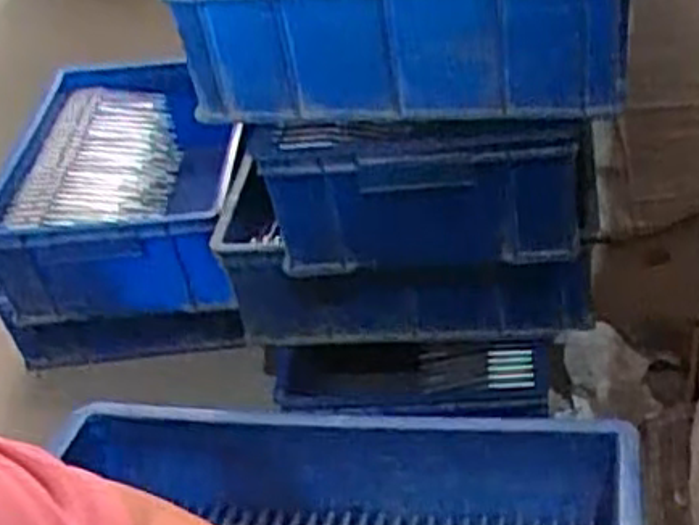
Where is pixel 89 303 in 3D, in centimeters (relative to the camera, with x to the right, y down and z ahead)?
(-30.9, 5.1, 121.4)

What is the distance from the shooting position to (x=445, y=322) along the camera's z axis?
3.551ft

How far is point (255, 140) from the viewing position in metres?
0.93

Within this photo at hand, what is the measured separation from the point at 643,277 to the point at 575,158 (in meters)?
0.62

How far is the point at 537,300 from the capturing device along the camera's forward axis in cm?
102.5

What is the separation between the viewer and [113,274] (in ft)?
3.79

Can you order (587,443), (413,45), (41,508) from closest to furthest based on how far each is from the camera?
(41,508) < (587,443) < (413,45)

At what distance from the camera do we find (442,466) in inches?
26.75

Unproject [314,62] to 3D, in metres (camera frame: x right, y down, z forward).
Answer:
(-0.029, -0.177, 0.892)

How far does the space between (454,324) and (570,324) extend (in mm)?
128

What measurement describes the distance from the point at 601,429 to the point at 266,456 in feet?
0.79

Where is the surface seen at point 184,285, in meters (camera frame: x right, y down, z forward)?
(-0.189, 0.028, 1.165)

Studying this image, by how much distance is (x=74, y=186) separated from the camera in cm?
128.8

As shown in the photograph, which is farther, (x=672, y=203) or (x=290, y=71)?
(x=672, y=203)

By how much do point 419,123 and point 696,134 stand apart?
2.048 feet

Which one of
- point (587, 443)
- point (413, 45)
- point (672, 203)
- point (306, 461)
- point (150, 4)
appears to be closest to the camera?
point (587, 443)

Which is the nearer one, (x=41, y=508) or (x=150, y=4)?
(x=41, y=508)

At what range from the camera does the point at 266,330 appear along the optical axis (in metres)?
1.13

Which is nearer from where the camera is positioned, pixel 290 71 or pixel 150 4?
pixel 290 71

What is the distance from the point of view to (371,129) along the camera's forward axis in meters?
0.89

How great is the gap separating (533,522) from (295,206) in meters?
0.39

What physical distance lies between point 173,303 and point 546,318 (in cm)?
44.3

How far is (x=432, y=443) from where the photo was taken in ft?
2.22
